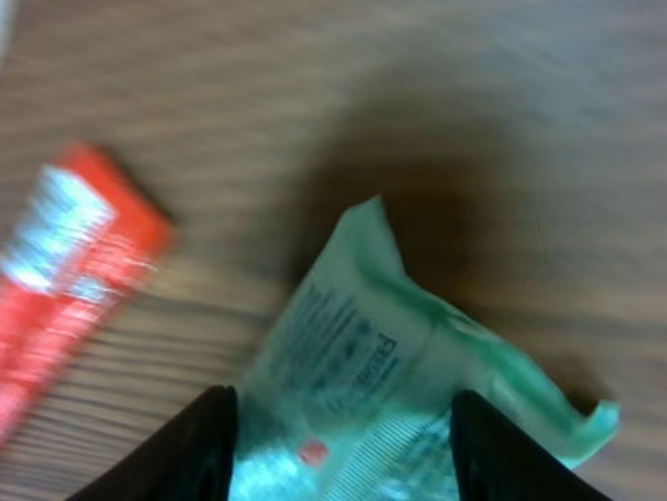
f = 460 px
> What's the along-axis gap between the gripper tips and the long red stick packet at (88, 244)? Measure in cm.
3.9 cm from the fingertips.
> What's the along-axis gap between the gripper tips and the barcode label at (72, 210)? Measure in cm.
4.3 cm from the fingertips.
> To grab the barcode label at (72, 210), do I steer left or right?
Left, judging by the image.
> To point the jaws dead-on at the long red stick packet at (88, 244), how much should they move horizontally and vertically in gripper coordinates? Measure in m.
Go 0.070 m to the left and 0.020 m up.
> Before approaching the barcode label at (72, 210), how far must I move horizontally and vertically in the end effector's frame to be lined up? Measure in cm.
The alignment correction needed for the barcode label at (72, 210) in gripper coordinates is 7.5 cm to the left and 2.8 cm up.
